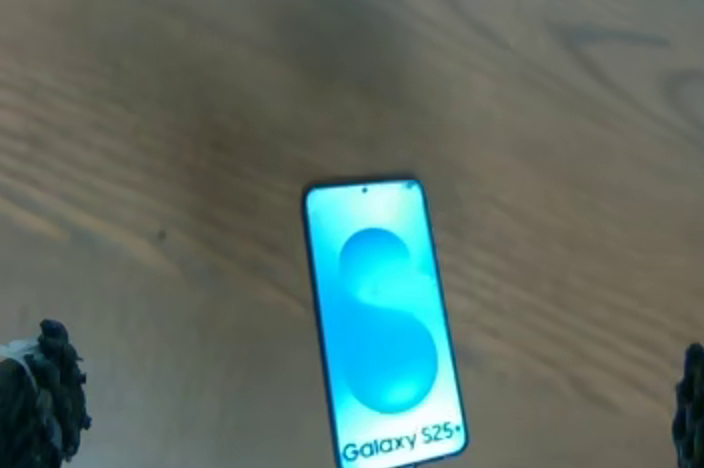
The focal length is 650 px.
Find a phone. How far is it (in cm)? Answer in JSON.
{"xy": [379, 441], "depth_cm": 34.3}
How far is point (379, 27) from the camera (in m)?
0.433
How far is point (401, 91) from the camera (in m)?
0.422
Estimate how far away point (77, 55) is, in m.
0.361
